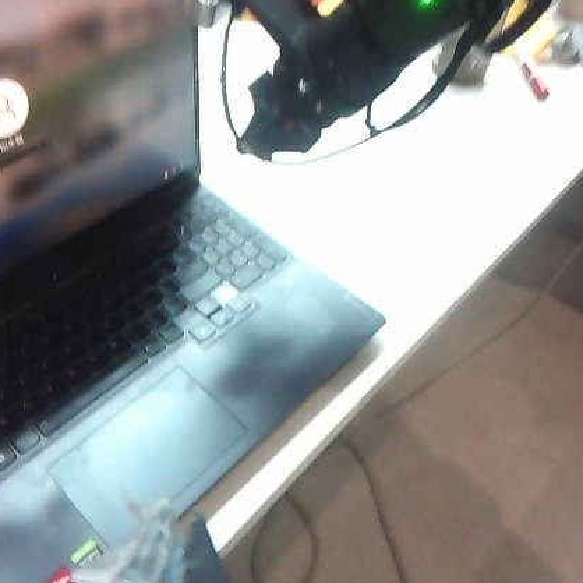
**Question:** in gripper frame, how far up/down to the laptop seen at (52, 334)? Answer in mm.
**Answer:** 201 mm down

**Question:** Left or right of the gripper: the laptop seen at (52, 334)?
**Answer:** left

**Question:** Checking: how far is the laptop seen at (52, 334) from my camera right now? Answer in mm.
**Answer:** about 501 mm

